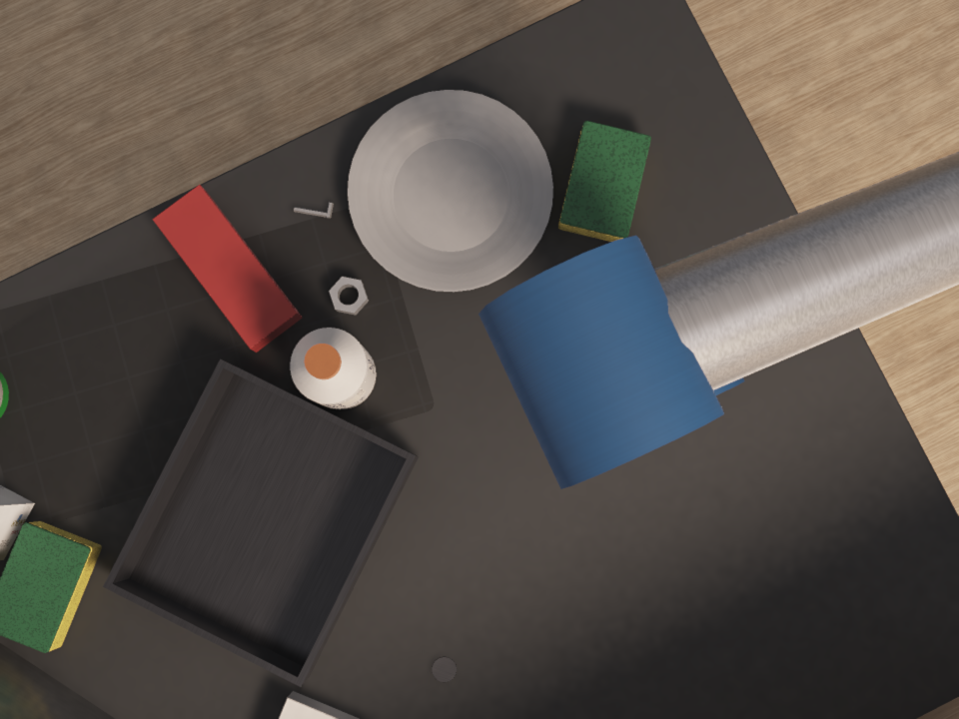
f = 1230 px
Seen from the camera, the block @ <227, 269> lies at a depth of 1155 millimetres.
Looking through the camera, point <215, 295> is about 1153 millimetres away.
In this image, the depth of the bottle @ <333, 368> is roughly 1037 millimetres.
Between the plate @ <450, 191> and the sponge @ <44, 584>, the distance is 527 millimetres.
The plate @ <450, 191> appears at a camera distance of 1193 millimetres.
